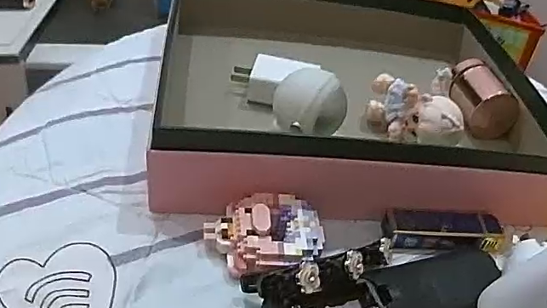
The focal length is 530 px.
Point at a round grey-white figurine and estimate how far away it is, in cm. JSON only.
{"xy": [308, 99], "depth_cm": 28.9}
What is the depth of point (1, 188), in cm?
30.2
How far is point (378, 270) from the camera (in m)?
0.280
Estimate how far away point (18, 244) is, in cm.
27.3
